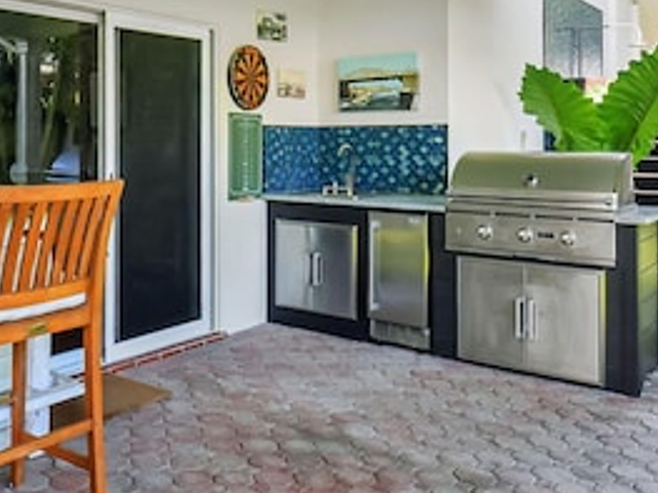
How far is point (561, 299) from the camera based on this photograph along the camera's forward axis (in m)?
4.36

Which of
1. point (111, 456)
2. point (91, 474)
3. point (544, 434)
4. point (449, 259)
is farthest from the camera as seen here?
point (449, 259)

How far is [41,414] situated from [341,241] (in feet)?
7.99

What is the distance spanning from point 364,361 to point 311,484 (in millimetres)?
1665

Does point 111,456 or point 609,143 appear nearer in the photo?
point 111,456

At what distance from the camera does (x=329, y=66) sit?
5.63 m

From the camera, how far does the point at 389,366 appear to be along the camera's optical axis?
4506 millimetres

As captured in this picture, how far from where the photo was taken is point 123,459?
9.89ft

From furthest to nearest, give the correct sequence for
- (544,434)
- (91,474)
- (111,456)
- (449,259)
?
(449,259)
(544,434)
(111,456)
(91,474)

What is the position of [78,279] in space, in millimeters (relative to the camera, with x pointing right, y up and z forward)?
(-762, -102, 2315)

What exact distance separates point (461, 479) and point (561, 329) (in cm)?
151

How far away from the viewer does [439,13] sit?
5188mm

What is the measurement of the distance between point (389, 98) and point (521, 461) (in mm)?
2780

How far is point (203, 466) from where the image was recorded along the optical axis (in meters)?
3.02

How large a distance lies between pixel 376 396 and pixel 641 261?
1496mm

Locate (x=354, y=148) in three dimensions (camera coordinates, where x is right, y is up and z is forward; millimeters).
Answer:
(152, 696, 5613)

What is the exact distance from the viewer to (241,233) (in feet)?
16.7

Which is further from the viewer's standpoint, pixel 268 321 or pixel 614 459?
pixel 268 321

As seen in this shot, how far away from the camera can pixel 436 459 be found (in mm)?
3272

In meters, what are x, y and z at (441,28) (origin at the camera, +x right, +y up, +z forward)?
(0.71, 1.42, 5.19)

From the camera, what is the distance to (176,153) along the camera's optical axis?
180 inches

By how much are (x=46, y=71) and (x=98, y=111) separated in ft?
1.26

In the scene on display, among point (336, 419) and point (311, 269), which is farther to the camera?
point (311, 269)
